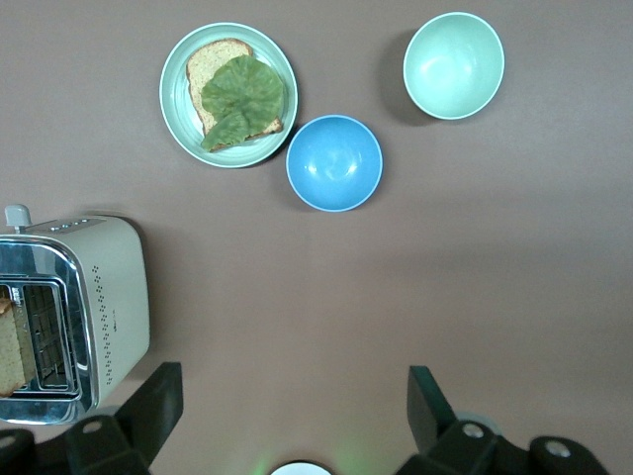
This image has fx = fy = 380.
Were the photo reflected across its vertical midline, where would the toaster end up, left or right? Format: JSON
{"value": "right"}
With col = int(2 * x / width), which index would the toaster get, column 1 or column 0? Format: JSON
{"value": "column 0"}
